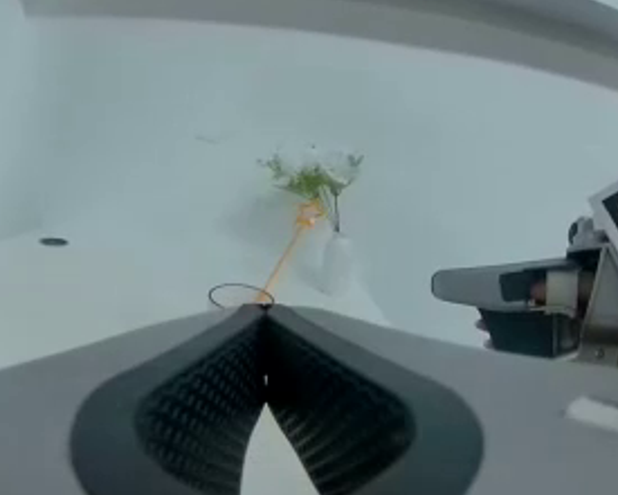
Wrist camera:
**Give the depth of the spot at pixel <48, 304> relative to the camera.**
43.3 cm.

**Ranking the spot at pixel <511, 318> and the spot at pixel <268, 298> by distance from the camera, which comes out farther?**
The spot at pixel <268, 298>.

**Depth of the spot at pixel <425, 201> from the viewer?**
78.8 cm.

**Distance from camera to the spot at pixel <28, 295>: does it exceed 70 cm?**
No.

**I want to know how far the spot at pixel <511, 318> is from the spot at pixel <48, 304>.**
55.9 cm.

